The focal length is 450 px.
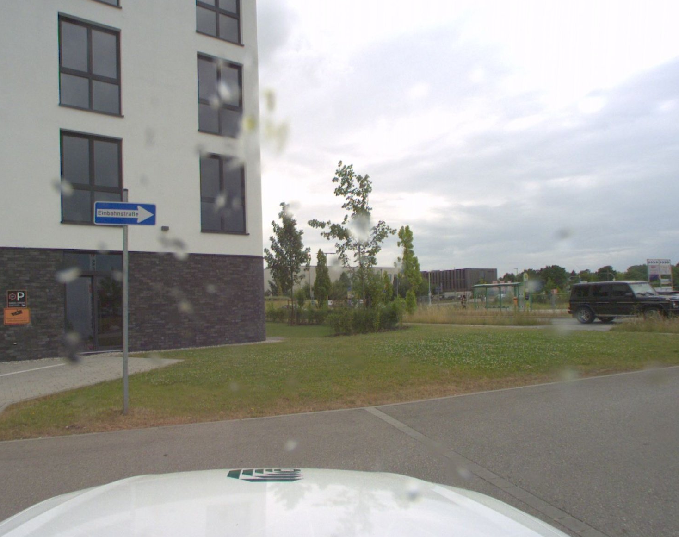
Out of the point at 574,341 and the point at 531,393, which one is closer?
the point at 531,393

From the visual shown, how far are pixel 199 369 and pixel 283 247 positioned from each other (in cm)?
1672

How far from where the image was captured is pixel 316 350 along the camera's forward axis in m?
11.9

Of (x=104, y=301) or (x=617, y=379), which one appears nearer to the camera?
(x=617, y=379)

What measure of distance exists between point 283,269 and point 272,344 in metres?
11.6

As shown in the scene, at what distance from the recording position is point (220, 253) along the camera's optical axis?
46.4ft

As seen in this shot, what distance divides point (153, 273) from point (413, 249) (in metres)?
20.5

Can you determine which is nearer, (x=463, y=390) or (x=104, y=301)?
(x=463, y=390)

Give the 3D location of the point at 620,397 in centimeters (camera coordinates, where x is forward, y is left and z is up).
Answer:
(666, -362, -172)

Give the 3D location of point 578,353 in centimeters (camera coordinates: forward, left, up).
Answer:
(1037, -482, -178)

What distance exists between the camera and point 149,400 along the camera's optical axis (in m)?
6.11

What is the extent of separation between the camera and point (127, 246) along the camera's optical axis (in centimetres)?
1207

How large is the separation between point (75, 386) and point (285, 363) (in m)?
4.21

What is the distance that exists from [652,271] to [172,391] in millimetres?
33152

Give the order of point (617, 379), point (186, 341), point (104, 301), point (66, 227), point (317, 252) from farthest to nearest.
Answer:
point (317, 252), point (186, 341), point (104, 301), point (66, 227), point (617, 379)

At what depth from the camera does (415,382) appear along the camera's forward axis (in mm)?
7604

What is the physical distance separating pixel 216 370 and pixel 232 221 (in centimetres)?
743

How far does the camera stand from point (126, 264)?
12.1m

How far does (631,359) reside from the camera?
9724 millimetres

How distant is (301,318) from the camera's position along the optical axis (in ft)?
86.0

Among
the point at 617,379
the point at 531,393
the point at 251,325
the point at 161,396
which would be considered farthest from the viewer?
the point at 251,325

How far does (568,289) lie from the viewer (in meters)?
25.0

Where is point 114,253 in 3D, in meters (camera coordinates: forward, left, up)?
(12.00, 6.51, 0.47)
